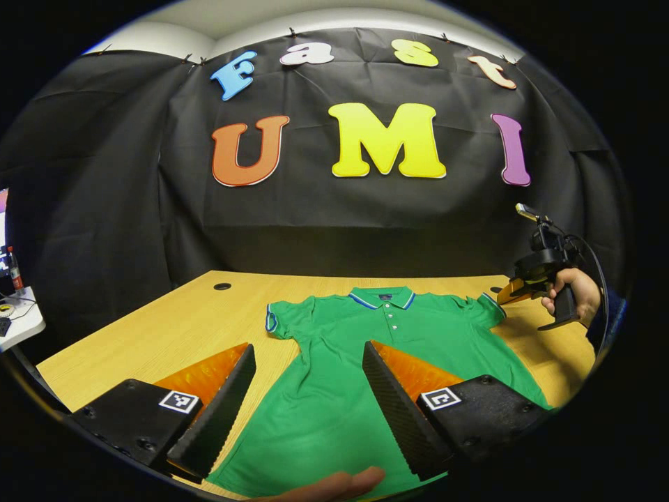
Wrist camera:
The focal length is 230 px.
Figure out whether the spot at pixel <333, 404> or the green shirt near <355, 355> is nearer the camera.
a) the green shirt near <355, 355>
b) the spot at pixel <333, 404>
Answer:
b)
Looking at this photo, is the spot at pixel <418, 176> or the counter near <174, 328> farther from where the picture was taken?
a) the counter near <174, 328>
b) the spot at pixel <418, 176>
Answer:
b)
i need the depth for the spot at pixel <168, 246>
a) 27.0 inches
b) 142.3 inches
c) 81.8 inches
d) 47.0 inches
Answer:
a)
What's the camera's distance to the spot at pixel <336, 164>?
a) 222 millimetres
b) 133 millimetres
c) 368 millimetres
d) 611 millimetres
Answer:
d)
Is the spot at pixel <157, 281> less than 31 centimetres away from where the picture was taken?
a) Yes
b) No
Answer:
b)
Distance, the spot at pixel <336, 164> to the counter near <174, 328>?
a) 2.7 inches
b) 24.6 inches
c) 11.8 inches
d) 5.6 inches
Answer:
b)
